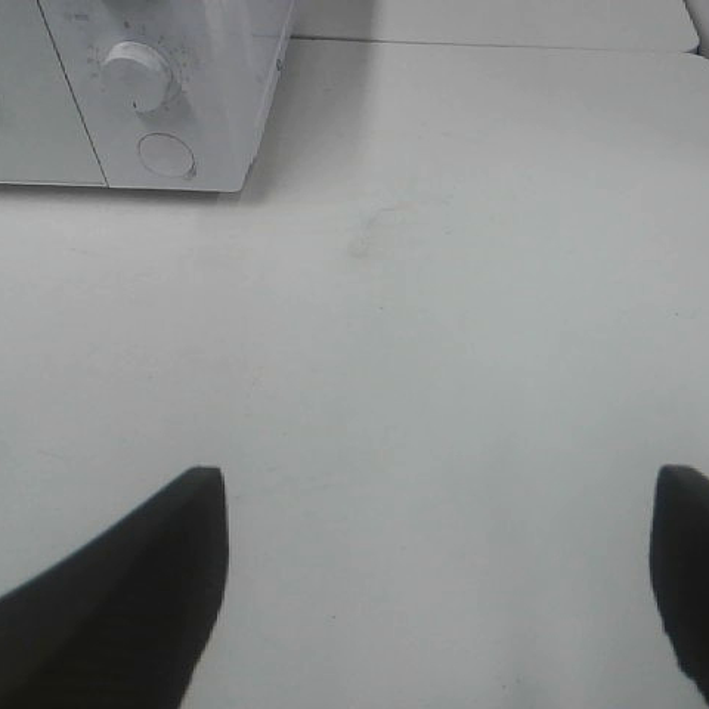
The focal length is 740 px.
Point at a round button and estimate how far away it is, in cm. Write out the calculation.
Pixel: (167, 155)
Edges: (139, 155), (192, 155)
Apparent span = 192 − 139 = 53 px
Physical span ≈ 3.5 cm
Depth = focal length × physical span ÷ apparent span = 740 × 3.5 ÷ 53 = 48.9 cm
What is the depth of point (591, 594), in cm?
35.4
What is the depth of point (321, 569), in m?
0.358
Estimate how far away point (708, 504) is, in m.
0.103
